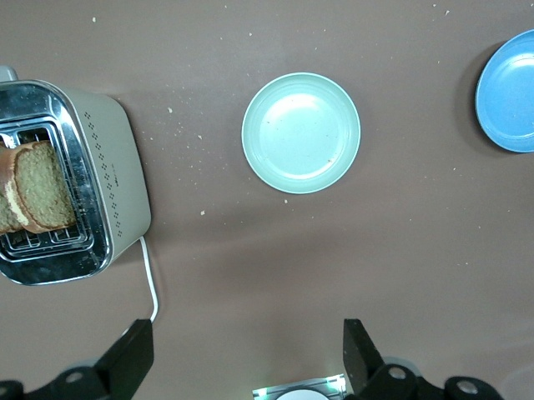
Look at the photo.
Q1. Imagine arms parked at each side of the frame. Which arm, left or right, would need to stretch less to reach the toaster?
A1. Left

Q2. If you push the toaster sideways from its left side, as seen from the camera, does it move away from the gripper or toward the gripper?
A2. Toward the gripper

